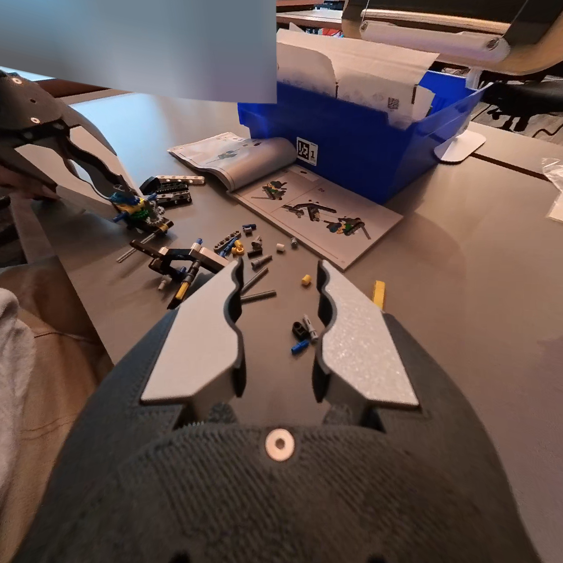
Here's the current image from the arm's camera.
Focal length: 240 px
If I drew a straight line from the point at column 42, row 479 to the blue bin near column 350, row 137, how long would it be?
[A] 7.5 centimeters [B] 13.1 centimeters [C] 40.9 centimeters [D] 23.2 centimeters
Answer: C
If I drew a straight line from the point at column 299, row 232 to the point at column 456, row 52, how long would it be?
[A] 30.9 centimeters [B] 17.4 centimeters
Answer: A
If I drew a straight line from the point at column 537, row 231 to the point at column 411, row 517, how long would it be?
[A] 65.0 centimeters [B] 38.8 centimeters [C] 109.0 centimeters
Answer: B
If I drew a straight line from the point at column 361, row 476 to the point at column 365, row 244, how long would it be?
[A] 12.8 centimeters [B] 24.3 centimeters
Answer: B
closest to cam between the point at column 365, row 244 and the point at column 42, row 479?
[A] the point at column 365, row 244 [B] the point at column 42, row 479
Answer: B
